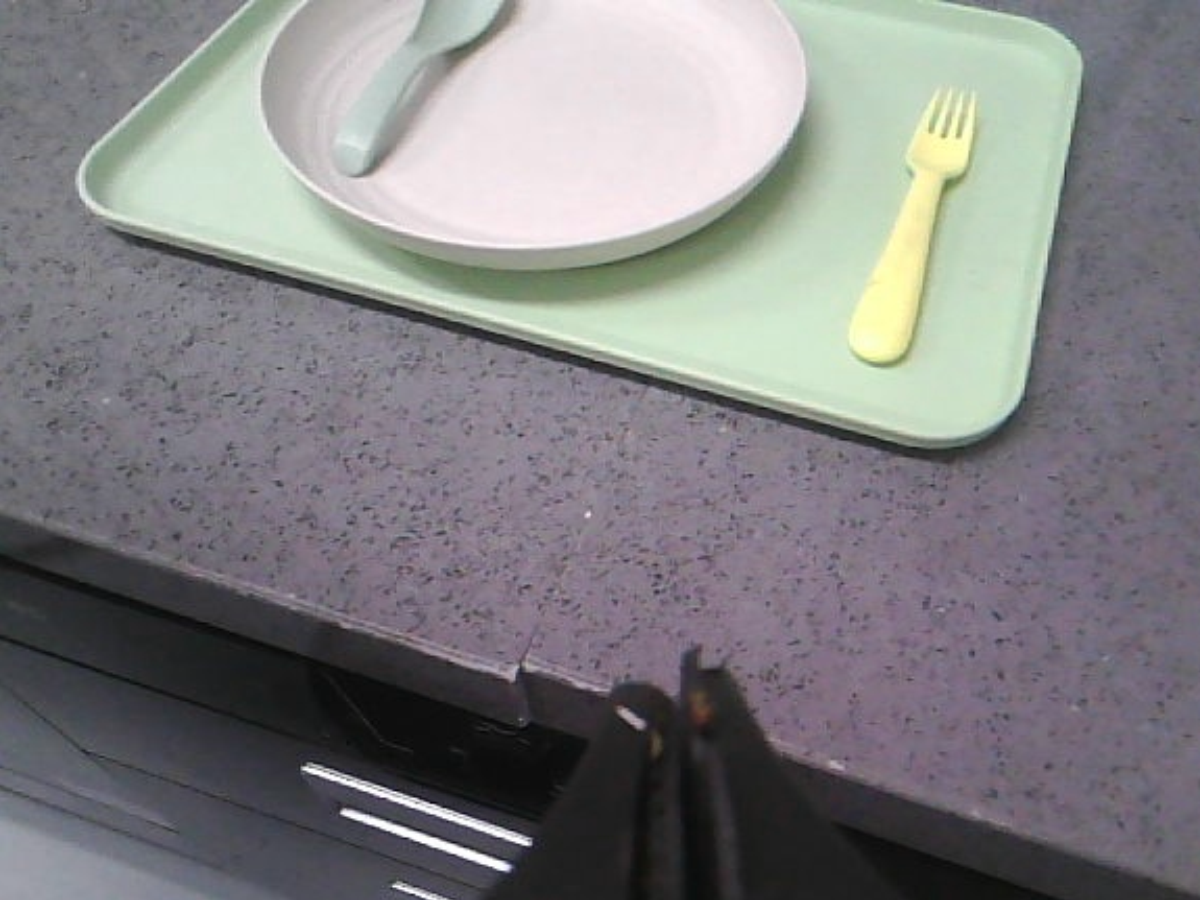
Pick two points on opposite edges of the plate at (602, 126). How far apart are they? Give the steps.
True size ≈ 20.6 cm
Edges: (270, 134), (792, 134)
Size in pixels = 792 − 270 = 522 px
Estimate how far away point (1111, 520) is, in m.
0.34
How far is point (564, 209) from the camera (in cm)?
41.6
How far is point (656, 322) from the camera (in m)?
0.39
